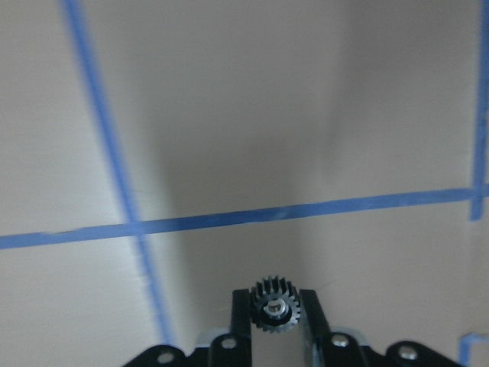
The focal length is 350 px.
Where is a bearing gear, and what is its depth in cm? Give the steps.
Position in the image: (276, 307)
Endpoints: (252, 304), (299, 304)
Apparent span = 299 - 252 = 47 px
Real span: about 1.9 cm
Depth = focal length * real span / apparent span = 350 * 1.9 / 47 = 14.1 cm
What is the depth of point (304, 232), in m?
0.295
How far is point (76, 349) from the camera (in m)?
0.338
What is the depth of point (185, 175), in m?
0.277
